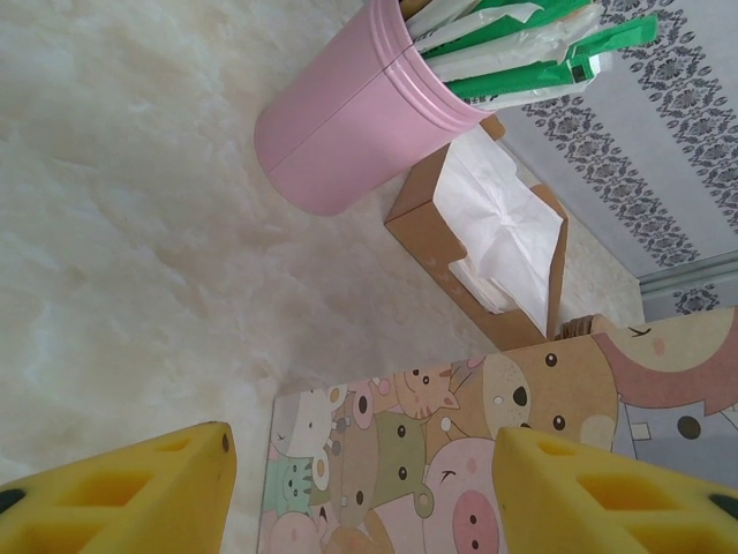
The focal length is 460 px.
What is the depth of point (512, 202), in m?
0.52
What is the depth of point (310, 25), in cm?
44.1
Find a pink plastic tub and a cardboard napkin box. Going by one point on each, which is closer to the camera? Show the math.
Pink plastic tub: at (367, 110), depth ≈ 27.6 cm
Cardboard napkin box: at (416, 224), depth ≈ 40.9 cm
Compare the depths: 27.6 < 40.9
Closer to the camera: pink plastic tub
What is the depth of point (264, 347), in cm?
30.8
